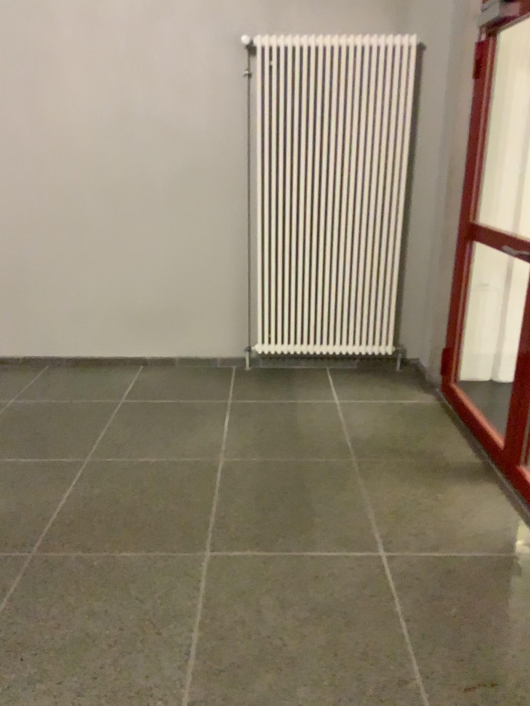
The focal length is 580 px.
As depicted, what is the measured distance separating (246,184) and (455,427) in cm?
203

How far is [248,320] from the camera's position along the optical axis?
412 cm

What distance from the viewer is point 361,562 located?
2.18 meters

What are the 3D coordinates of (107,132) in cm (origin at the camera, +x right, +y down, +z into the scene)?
(-101, -138, 374)

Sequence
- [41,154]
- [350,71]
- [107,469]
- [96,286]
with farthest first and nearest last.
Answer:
1. [96,286]
2. [41,154]
3. [350,71]
4. [107,469]

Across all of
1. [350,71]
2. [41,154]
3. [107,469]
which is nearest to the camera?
[107,469]

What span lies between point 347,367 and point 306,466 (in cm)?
140

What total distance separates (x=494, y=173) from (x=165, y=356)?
8.24 ft

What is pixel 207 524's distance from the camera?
2.41 m

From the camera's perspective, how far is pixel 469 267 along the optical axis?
3.72 m

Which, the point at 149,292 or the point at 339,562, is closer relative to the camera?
the point at 339,562

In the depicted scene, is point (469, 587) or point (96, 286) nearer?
point (469, 587)

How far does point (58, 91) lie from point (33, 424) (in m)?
2.10

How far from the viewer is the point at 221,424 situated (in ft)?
10.9

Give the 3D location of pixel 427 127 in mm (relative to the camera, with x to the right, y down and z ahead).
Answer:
(1006, -1341, 3553)

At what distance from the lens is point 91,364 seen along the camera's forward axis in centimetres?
422

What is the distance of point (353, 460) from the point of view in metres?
2.92

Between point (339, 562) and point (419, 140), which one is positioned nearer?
point (339, 562)

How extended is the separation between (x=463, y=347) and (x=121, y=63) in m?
2.86

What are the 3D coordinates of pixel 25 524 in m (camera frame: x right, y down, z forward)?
(-0.99, 0.74, 2.41)

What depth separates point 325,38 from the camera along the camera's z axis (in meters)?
3.48

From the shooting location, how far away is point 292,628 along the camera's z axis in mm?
1875

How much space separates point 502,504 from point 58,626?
6.04 feet
